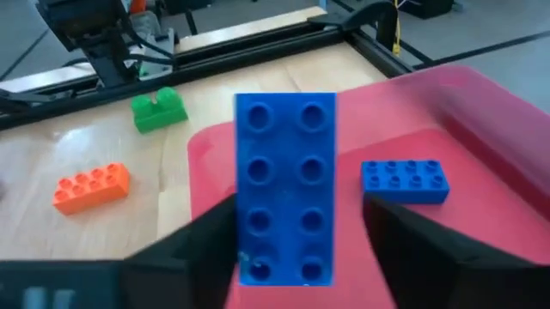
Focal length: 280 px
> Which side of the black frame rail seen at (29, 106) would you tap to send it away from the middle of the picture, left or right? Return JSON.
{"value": "right"}
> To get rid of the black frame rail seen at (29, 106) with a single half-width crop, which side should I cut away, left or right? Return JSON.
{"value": "left"}
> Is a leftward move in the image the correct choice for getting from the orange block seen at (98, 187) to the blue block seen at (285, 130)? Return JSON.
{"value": "no"}
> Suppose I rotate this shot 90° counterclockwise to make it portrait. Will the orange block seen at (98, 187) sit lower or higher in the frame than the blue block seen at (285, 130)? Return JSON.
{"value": "lower"}
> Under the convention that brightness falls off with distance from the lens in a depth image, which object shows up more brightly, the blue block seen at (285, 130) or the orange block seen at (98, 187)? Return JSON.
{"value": "the blue block"}
